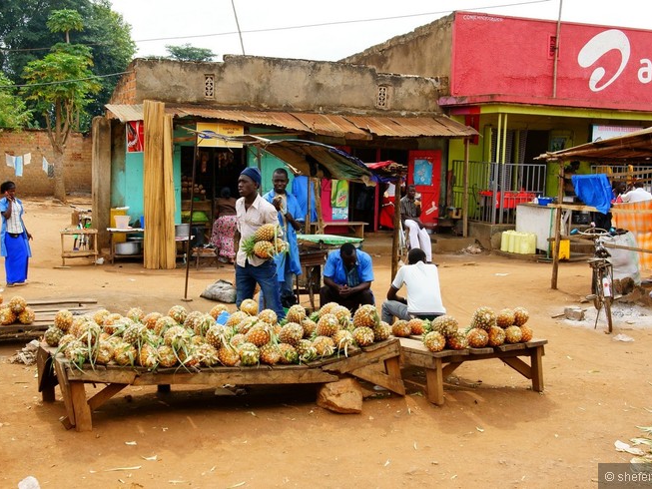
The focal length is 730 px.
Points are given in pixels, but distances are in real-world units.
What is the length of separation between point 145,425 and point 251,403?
0.96 meters

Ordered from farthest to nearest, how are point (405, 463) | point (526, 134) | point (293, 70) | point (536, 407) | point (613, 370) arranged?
point (526, 134) > point (293, 70) > point (613, 370) > point (536, 407) > point (405, 463)

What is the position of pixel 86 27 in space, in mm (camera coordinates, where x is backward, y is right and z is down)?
(-37544, -12579, -11409)

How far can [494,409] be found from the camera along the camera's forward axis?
619 centimetres

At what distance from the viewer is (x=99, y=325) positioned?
5620 mm

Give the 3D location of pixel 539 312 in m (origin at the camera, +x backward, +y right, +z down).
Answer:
(-10.61, 3.06, 0.98)

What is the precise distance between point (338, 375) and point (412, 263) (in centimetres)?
180

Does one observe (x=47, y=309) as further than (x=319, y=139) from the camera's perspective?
No

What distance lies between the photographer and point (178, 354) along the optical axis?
5.28m

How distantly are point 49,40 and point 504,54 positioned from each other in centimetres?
2784

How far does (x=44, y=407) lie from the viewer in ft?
18.7

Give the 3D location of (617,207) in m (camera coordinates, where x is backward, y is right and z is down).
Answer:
(-11.24, 4.39, -0.57)

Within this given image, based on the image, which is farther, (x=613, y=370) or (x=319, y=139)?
(x=319, y=139)

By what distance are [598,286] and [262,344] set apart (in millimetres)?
5573

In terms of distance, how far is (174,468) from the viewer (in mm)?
4706

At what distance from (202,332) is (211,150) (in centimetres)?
1067

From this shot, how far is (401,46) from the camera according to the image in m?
20.5

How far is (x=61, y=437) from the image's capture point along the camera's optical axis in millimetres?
5075

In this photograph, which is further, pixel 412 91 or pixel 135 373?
pixel 412 91

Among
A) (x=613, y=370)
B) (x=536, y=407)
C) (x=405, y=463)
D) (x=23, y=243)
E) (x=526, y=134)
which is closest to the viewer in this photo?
(x=405, y=463)

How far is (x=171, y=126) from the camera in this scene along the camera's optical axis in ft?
44.8

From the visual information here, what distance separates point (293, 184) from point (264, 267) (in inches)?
272

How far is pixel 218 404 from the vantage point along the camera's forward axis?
5.94 m
